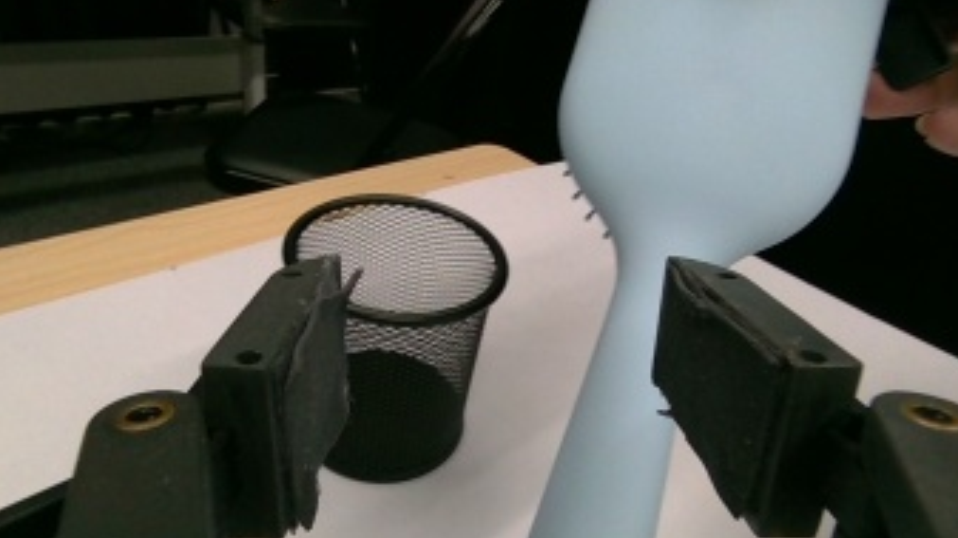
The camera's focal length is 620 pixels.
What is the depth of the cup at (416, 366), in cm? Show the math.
Physical size ≈ 12.6 cm
Endpoints: (382, 196), (437, 466)
Size in pixels = √((437 - 382)² + (466 - 196)²) = 276 px
Depth = focal length × physical size / size in pixels = 620 × 12.6 / 276 = 28.3 cm
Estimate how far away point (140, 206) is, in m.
1.581
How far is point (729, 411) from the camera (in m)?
0.085
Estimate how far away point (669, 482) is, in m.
0.304
